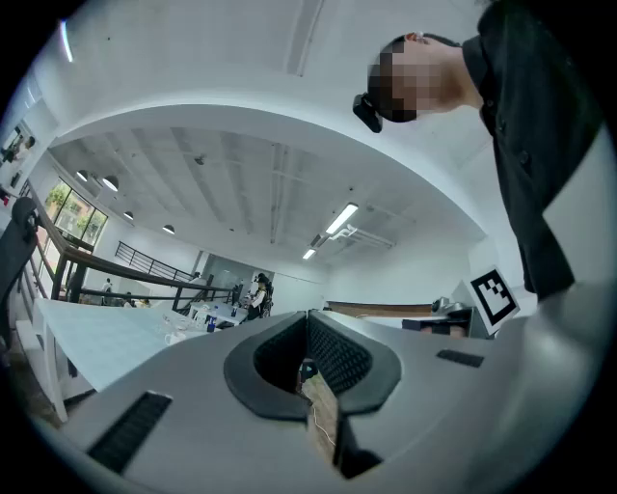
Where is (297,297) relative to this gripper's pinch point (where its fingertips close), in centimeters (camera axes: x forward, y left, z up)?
(613.7, 42.9, -243.7)

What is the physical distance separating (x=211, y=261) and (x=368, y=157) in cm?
708.0

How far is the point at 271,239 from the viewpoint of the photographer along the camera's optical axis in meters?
6.234

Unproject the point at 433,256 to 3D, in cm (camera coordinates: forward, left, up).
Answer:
(210.5, -225.0, -25.2)

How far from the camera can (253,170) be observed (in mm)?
3078

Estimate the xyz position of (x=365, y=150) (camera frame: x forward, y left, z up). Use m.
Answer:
(0.830, -0.390, 0.609)

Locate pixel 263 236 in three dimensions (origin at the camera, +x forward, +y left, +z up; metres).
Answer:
(6.614, 2.011, 0.242)

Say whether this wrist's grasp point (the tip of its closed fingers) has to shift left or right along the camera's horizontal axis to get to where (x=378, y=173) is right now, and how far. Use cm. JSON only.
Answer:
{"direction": "right", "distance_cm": 53.2}

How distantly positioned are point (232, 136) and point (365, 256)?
451.7 cm

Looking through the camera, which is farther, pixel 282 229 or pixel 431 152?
pixel 282 229

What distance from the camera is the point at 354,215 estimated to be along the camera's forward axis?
3.368m

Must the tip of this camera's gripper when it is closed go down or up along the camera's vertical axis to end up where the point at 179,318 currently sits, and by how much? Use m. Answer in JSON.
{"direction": "down", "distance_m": 0.655}

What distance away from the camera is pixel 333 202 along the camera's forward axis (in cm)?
330.3

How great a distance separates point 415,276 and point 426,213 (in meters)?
1.278

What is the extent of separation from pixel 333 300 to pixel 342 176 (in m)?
4.692

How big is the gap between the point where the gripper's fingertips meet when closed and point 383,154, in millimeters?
1080

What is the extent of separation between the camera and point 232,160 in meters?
2.695

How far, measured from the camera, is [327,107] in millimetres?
811

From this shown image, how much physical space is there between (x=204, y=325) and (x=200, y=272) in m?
6.072

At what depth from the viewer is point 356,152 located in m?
0.870

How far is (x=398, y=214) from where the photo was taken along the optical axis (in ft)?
8.748

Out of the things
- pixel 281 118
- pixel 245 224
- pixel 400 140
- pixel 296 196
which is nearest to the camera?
pixel 281 118

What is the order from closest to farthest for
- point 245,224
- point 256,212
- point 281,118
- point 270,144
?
1. point 281,118
2. point 270,144
3. point 256,212
4. point 245,224

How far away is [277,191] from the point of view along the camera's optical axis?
317.5 centimetres

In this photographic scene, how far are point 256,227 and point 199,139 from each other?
3.909 meters

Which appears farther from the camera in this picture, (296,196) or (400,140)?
(296,196)

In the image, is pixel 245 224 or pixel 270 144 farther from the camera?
pixel 245 224
